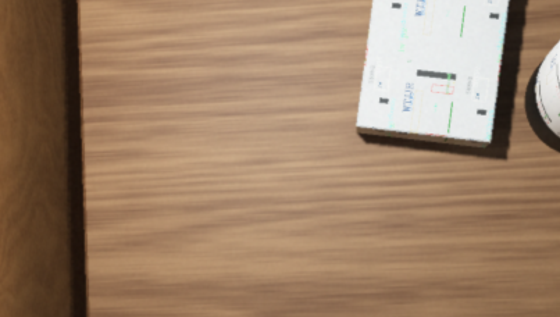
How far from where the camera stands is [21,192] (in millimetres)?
682

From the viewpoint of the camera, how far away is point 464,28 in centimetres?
61.9

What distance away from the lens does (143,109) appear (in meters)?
0.655

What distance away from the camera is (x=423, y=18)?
62.1cm

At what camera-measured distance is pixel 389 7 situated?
0.623 metres

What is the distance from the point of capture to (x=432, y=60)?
0.618 metres

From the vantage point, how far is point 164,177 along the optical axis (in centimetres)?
65.0

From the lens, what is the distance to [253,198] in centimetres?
64.6
